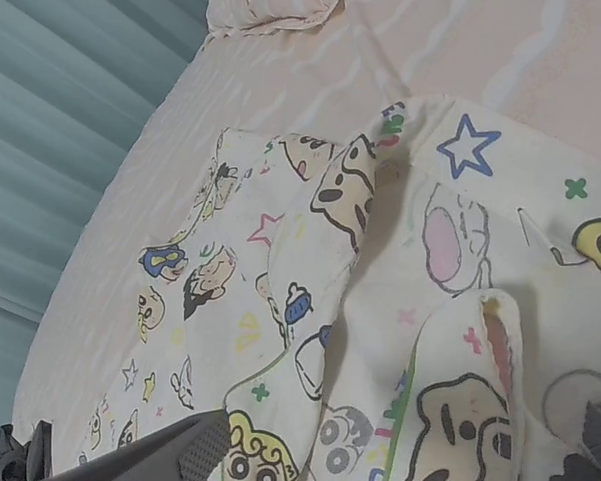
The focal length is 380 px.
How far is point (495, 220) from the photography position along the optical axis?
0.116 meters

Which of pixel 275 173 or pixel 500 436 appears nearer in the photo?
pixel 500 436

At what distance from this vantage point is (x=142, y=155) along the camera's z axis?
873 millimetres

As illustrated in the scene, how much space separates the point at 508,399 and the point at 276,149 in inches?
7.71

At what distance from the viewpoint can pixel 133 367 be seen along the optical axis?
33.1 centimetres

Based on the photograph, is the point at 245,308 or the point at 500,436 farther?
the point at 245,308

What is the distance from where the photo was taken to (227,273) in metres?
0.255

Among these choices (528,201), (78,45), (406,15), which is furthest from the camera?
(78,45)

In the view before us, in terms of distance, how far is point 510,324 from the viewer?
9.3 cm

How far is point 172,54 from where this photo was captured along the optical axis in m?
1.388

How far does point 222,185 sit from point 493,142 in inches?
8.46

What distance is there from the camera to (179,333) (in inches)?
10.87

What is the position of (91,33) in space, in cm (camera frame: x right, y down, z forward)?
(-79.9, -72.7, 123.4)

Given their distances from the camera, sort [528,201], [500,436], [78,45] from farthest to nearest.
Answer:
[78,45] > [528,201] > [500,436]

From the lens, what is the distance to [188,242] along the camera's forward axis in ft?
1.107

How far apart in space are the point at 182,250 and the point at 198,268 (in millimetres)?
65

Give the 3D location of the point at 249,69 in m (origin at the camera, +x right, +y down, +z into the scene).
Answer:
(-0.072, -0.219, 0.473)

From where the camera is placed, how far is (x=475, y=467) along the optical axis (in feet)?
0.273

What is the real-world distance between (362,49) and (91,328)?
0.530 meters

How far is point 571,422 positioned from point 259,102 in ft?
1.210

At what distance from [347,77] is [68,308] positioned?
0.864 meters

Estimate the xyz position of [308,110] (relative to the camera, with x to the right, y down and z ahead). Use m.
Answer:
(0.004, -0.099, 0.282)
